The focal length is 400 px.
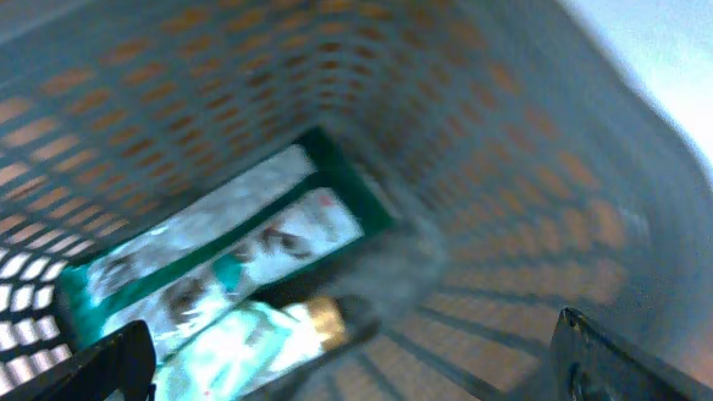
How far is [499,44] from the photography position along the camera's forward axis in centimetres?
23.1

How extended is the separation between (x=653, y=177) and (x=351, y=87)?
262mm

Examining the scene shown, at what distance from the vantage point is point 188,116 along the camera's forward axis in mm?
299

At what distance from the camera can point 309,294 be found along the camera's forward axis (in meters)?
0.399

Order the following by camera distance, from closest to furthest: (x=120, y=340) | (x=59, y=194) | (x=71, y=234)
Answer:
(x=120, y=340), (x=59, y=194), (x=71, y=234)

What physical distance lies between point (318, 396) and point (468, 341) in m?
0.150

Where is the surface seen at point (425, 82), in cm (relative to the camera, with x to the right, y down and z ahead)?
(5.3, -9.0, 30.6)

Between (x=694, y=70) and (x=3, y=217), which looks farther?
(x=694, y=70)

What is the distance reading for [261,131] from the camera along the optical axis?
38.8 centimetres

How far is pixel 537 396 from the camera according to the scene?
18.2 centimetres

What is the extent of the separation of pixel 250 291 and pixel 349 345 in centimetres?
11.7

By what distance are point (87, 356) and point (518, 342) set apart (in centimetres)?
22.1

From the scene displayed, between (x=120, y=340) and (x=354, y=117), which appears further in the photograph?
(x=354, y=117)

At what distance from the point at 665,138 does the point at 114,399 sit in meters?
0.239

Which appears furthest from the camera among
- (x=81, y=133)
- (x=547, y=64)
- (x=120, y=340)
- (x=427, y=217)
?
(x=427, y=217)

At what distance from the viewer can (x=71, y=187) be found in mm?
283

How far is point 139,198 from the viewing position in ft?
1.152

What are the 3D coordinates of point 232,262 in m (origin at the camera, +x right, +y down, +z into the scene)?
(-0.111, 0.055, 0.351)

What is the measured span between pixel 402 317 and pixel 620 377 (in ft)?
1.108

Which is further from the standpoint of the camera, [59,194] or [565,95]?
[59,194]

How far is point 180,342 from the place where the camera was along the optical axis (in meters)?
0.313

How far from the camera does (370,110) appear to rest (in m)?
0.403

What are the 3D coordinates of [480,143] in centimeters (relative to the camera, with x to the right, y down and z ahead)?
(9.1, -4.2, 29.3)
